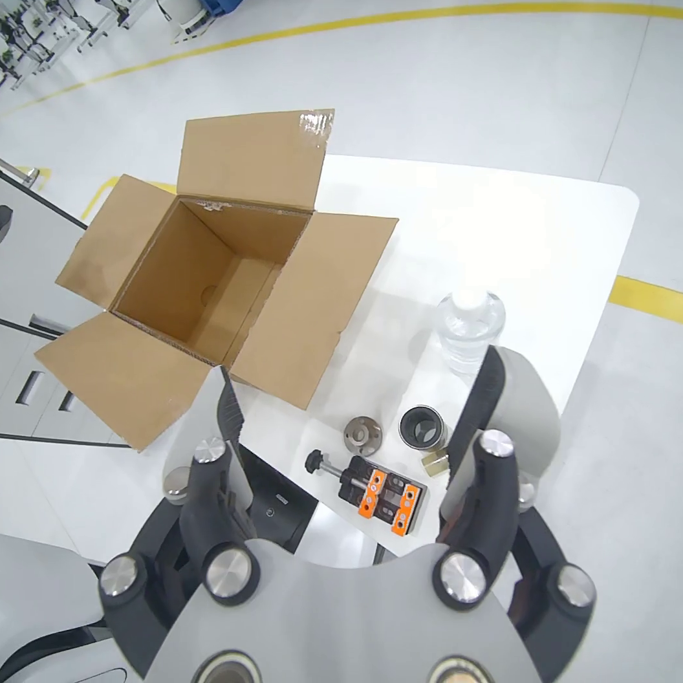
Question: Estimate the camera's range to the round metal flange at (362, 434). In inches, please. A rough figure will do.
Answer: It's about 17in away.

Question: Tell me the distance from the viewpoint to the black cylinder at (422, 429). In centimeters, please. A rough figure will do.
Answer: The black cylinder at (422, 429) sits about 38cm away.

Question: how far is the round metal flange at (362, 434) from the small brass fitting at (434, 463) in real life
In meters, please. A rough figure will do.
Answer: My estimate is 0.10m.

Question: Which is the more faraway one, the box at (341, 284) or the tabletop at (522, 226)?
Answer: The more distant is the tabletop.

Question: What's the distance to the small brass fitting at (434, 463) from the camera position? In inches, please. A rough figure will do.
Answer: It's roughly 15in from the lens.

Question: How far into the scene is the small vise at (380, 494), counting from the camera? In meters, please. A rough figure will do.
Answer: Close to 0.39m.

